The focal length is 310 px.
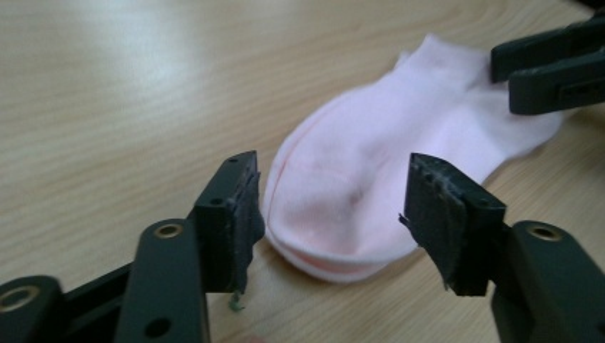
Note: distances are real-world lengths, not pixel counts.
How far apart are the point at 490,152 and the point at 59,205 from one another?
0.204 meters

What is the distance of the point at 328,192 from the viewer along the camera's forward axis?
11.8 centimetres

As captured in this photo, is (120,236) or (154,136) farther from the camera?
(154,136)

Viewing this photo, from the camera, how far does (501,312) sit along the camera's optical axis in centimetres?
6.7

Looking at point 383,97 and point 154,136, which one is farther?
point 383,97

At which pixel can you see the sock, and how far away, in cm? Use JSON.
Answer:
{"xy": [398, 135], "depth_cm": 16.2}

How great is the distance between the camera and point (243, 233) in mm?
79

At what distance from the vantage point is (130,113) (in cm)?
14.6

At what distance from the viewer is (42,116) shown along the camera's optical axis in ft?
0.445

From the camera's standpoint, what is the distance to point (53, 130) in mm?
132

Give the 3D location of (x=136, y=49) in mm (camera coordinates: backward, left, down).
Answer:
(-175, 95, -70)

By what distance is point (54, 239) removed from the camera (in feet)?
0.348

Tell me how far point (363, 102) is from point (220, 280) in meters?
0.127

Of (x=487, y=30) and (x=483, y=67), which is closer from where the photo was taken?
(x=483, y=67)

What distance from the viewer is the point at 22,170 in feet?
0.389

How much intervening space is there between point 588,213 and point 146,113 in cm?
23.1

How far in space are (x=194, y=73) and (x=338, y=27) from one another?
0.120m

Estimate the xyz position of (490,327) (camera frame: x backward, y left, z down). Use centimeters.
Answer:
(-11.5, -7.0, 5.8)
